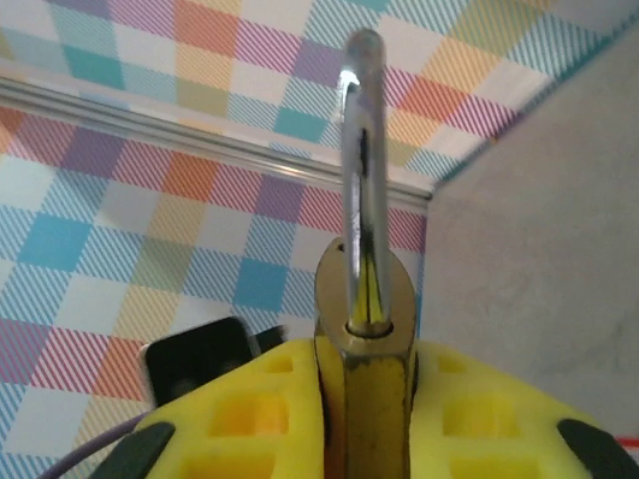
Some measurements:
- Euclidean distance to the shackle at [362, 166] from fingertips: 4.8cm
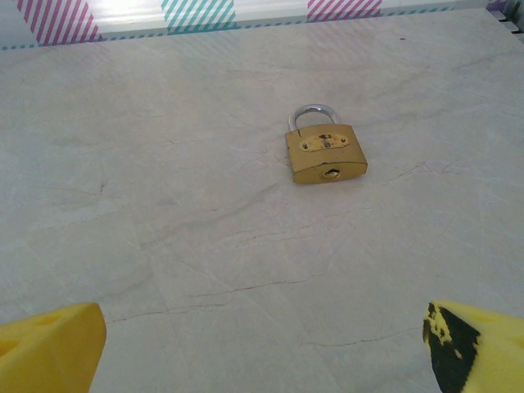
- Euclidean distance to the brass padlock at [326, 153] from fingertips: 14.1cm
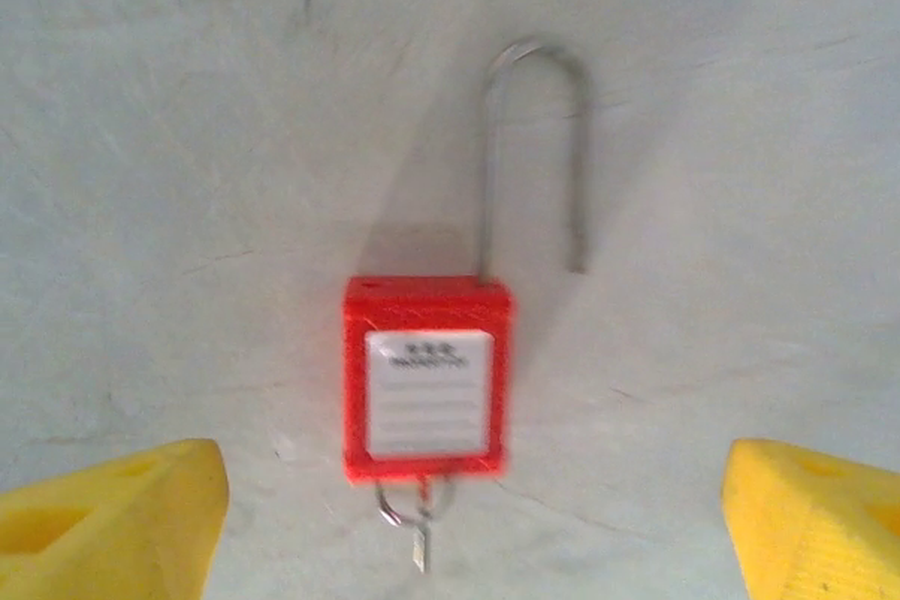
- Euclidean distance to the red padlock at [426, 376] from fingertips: 4.2cm
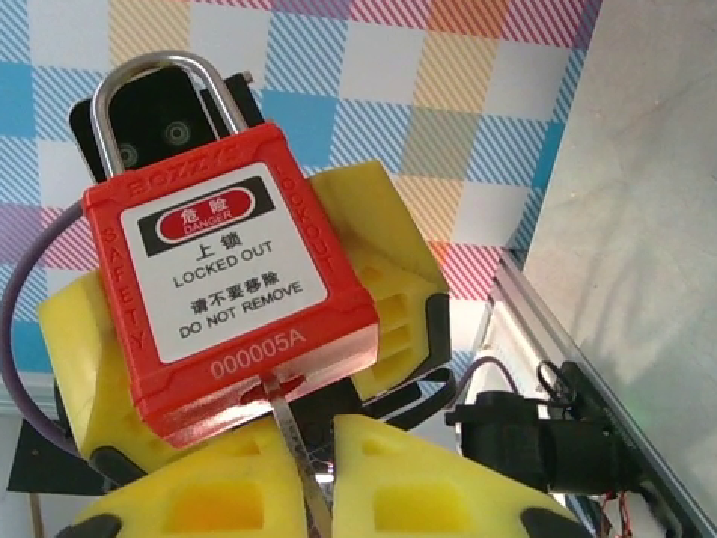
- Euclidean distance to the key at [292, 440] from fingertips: 1.3cm
